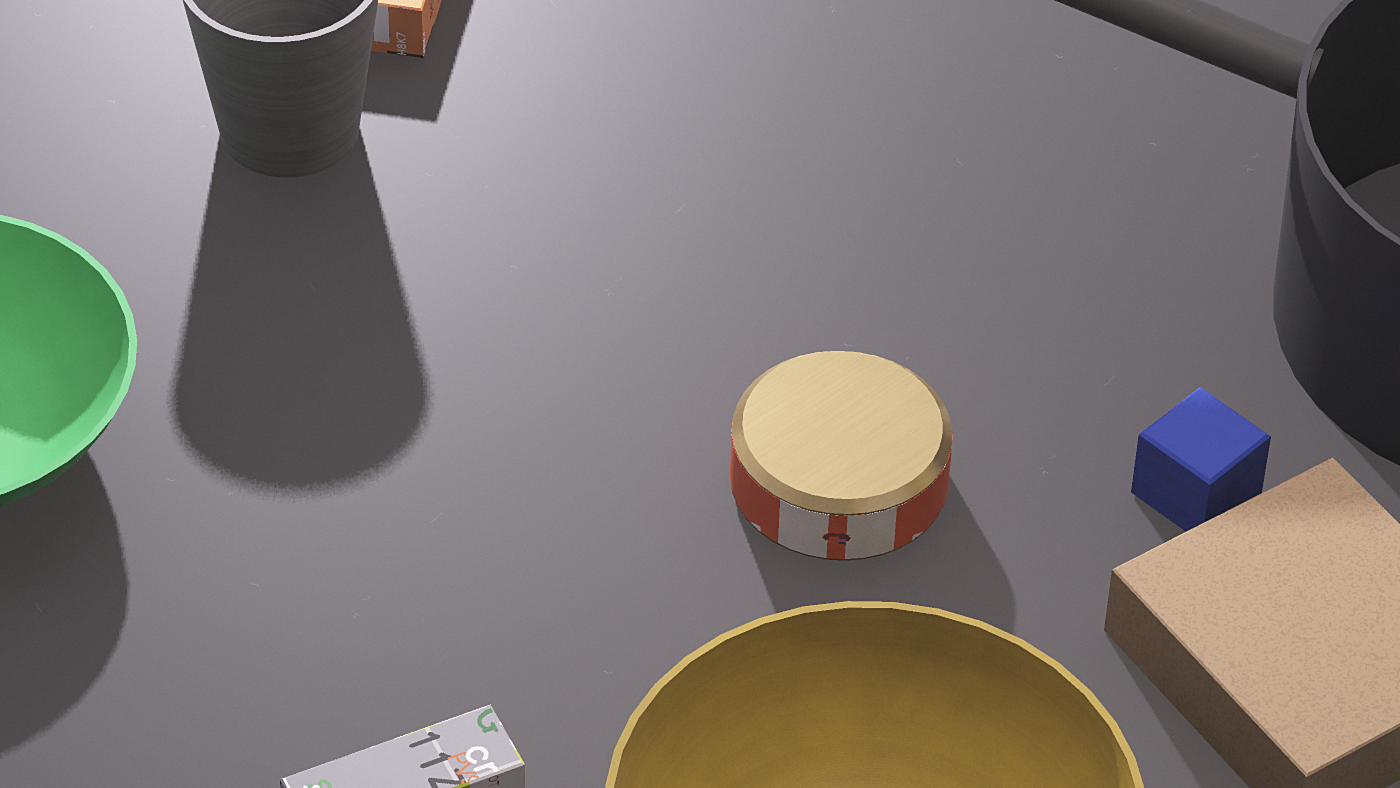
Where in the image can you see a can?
(840, 455)

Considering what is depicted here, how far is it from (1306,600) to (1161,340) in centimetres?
17.6

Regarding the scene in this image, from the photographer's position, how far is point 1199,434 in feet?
5.83

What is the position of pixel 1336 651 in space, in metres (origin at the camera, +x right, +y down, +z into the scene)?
(0.234, 0.095, 1.703)

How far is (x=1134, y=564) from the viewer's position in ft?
5.67

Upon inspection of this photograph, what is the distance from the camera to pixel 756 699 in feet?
5.51

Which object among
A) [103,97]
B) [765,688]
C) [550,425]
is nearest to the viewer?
[765,688]

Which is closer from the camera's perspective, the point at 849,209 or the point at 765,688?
the point at 765,688

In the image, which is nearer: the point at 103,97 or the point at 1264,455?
the point at 1264,455

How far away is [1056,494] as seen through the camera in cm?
180.2

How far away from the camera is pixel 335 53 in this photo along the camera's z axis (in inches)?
73.16

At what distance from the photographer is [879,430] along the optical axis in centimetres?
177.6

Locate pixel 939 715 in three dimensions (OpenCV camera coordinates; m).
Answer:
(0.087, 0.117, 1.686)

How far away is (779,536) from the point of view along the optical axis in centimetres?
177.2

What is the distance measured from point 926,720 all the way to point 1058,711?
5.4 cm

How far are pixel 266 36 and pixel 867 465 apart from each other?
345 millimetres

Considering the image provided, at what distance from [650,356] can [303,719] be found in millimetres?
227

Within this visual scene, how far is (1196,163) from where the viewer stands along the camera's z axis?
6.330 ft
